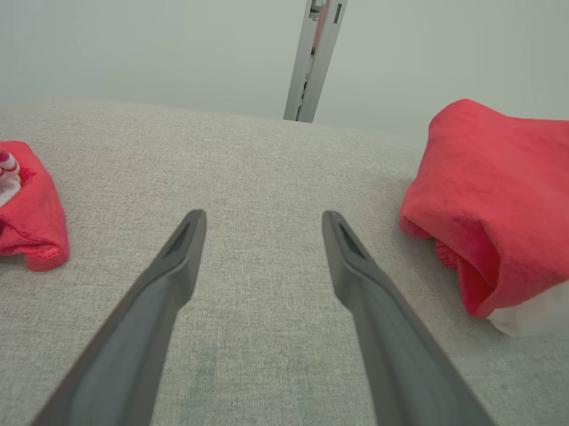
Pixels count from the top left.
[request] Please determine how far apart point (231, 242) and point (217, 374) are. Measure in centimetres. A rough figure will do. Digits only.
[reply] 9
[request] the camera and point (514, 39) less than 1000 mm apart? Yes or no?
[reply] Yes.
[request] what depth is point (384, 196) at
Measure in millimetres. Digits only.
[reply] 285
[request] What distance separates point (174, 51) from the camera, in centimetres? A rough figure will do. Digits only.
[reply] 57
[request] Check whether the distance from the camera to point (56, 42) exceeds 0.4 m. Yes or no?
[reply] Yes.
